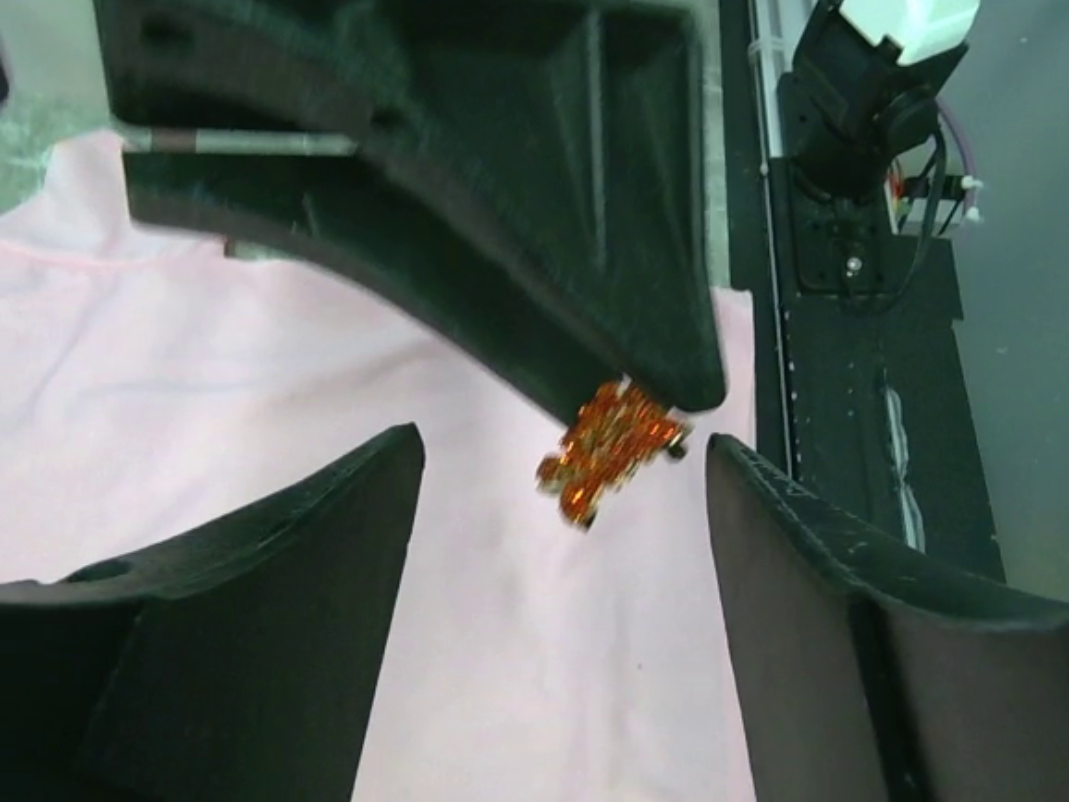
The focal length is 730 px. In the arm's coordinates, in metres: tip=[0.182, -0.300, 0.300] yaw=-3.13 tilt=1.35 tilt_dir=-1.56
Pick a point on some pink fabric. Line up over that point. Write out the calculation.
Pink fabric: pixel (278, 396)
Spot straight below the gripper: (562, 463)
Error right in the image: about -0.191 m
Error up in the image: about 0.132 m
Image right, in the arm's axes = (cos(yaw), sin(yaw)) = (cos(-3.13), sin(-3.13)) = (-1.000, -0.012)
Image up, in the arm's axes = (-sin(yaw), cos(yaw)) = (0.012, -1.000)
Move = error right * image right + error up * image up = -0.191 * (-1.000, -0.012) + 0.132 * (0.012, -1.000) = (0.193, -0.130) m
New position = tip + move = (0.182, -0.300) + (0.193, -0.130) = (0.375, -0.430) m
Length of the move = sqrt(0.193^2 + (-0.130)^2) = 0.233 m
Lined up already (within 0.02 m)? 0.233 >= 0.02, so no
